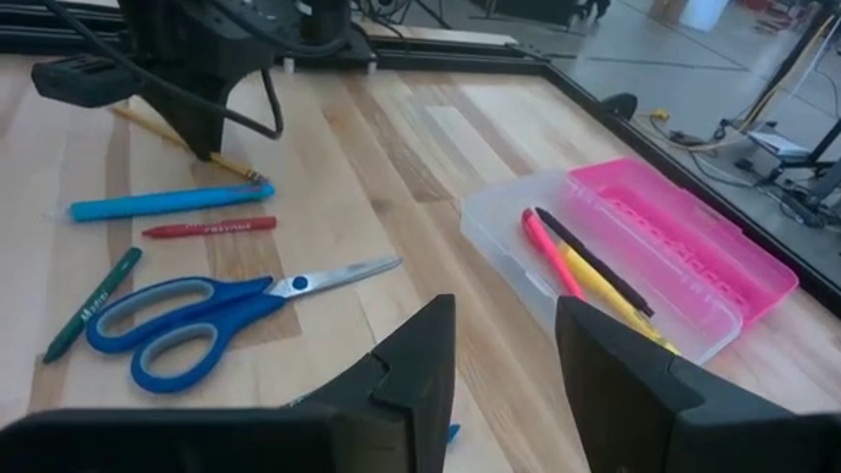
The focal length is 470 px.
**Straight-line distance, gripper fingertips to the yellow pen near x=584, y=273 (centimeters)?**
30.1 cm

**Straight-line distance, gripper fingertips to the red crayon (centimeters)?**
30.0 cm

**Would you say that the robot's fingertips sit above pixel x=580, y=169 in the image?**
no

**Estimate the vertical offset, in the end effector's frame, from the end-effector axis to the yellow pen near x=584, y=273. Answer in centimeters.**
11.5 cm down

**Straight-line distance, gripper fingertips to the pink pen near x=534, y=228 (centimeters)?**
32.2 cm

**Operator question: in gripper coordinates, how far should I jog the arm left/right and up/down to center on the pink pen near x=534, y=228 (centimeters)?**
5.3 cm right, 9.0 cm down

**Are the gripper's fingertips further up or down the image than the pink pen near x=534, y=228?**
down

